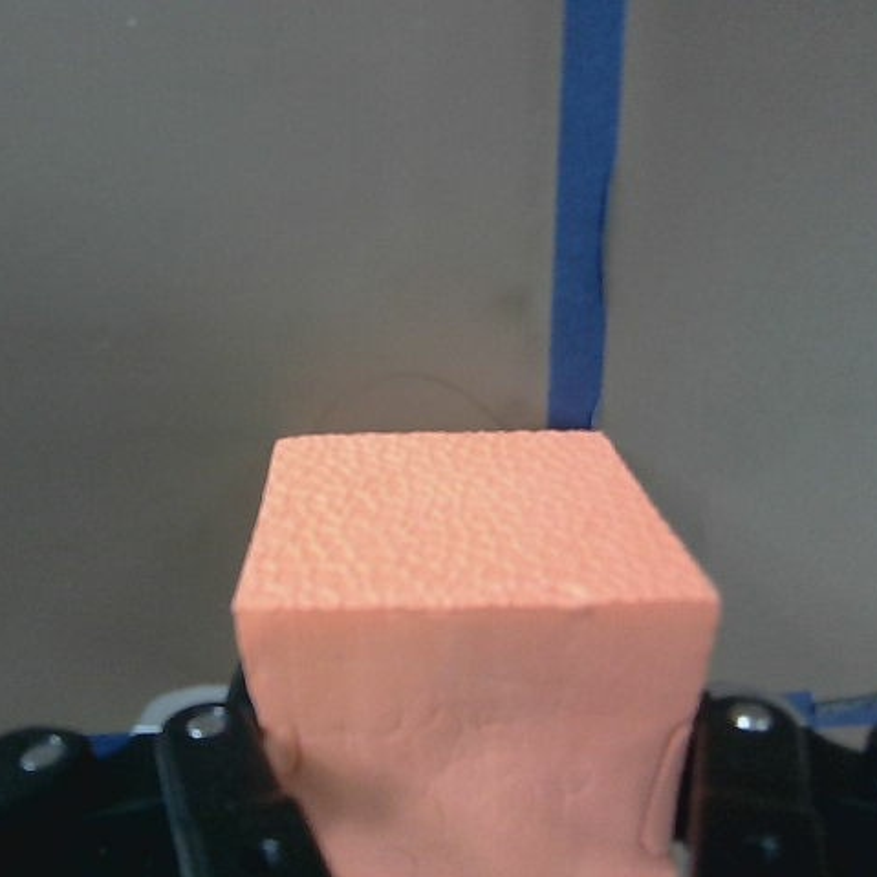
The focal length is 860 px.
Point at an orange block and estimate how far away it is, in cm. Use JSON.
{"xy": [475, 617], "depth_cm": 10.5}
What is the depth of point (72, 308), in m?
0.154
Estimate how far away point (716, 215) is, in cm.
15.0
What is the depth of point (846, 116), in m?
0.145
